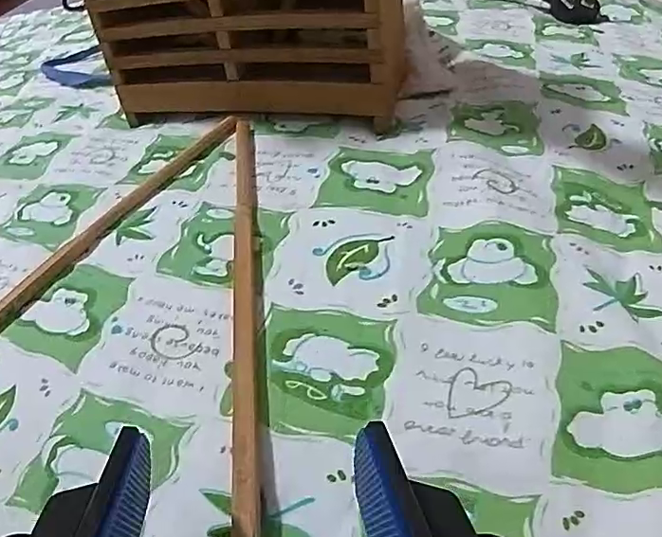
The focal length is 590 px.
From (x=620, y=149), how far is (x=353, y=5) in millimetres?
130

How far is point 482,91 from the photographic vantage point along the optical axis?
10.84 inches

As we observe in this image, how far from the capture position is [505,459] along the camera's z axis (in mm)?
137

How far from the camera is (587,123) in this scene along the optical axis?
24.6cm

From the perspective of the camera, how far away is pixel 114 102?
31.6 centimetres

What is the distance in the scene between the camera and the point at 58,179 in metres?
0.259

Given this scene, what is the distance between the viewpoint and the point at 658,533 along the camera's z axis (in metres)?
0.115

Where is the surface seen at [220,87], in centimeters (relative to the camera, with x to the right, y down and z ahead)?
(-5.1, -8.7, 26.6)

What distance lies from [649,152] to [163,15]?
229 mm

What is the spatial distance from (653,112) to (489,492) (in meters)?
0.217

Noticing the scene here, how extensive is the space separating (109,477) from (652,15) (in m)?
0.436

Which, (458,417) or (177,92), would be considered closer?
(458,417)

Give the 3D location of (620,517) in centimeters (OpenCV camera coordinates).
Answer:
(7.2, 5.8, 12.0)

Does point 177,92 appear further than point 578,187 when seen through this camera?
Yes

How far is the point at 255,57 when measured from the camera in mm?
250

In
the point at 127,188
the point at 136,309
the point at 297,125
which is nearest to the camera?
the point at 136,309

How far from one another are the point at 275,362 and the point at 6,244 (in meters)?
0.139

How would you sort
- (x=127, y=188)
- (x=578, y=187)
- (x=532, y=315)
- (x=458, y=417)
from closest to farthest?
(x=458, y=417) → (x=532, y=315) → (x=578, y=187) → (x=127, y=188)

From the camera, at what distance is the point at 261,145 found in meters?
0.258

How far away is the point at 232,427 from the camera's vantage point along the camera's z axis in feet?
0.500

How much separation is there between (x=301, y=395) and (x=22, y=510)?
0.282 feet

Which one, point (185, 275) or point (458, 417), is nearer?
point (458, 417)

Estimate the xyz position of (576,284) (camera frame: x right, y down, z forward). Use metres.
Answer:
(0.079, 0.005, 0.177)
